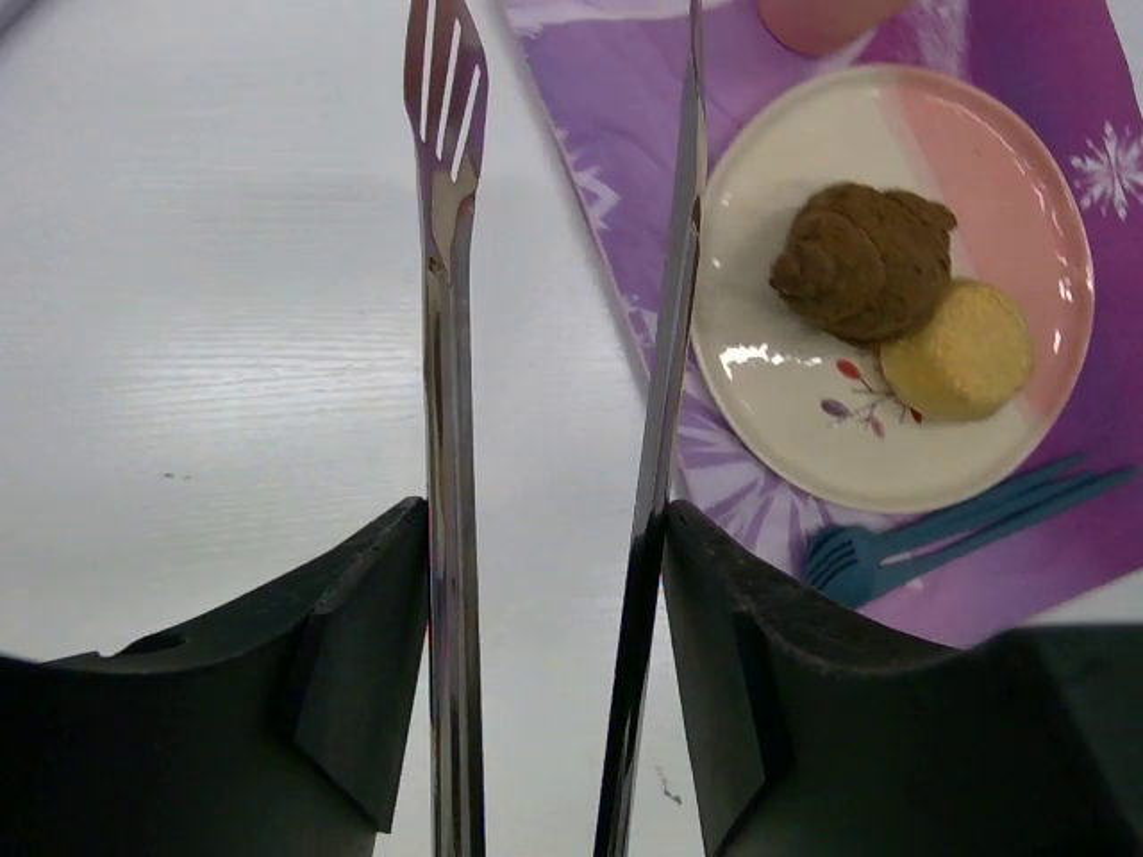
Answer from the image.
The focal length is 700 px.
Given the plate near (808, 400) and the brown croissant-shaped bread, the object that is smaller in reality is the brown croissant-shaped bread.
Looking at the image, the plate near (808, 400) is positioned relative to the brown croissant-shaped bread in this vertical direction: down.
To place the purple placemat near (604, 58) at the brown croissant-shaped bread, the robot would have to move it horizontally to the right in the image.
from the camera's view, the purple placemat near (604, 58) is, relative to the plate near (808, 400), on the left.
The position of the round yellow bun near (961, 366), relative to the brown croissant-shaped bread near (863, 266) in the camera's left/right, up/down and forward/back directions, is 2.1 inches to the right, 1.4 inches down and 1.1 inches forward.
